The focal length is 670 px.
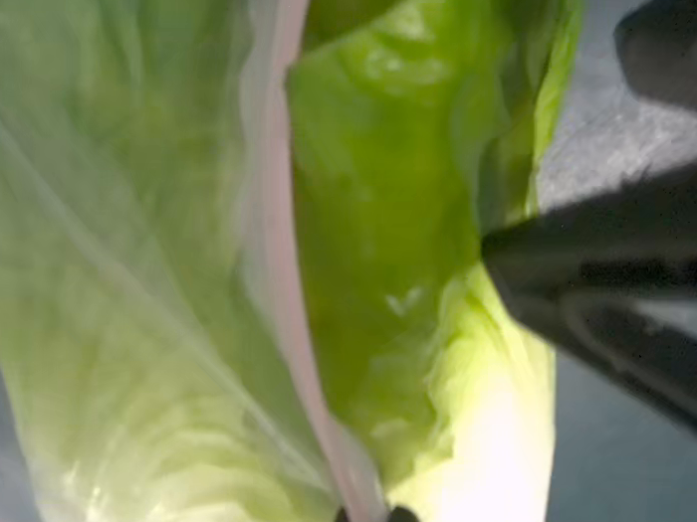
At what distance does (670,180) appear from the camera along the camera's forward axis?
3.00 inches

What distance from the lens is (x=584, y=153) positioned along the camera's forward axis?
0.556 feet

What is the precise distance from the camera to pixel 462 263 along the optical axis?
11.1cm

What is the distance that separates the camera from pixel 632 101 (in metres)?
0.162
